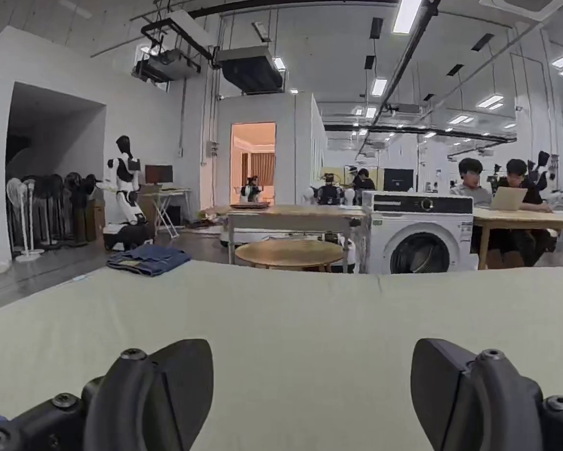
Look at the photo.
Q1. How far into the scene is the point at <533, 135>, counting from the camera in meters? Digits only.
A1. 4.21

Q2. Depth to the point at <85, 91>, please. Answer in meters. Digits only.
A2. 3.51

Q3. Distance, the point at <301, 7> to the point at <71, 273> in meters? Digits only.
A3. 6.80

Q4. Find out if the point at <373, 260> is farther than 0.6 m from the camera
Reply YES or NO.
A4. YES.

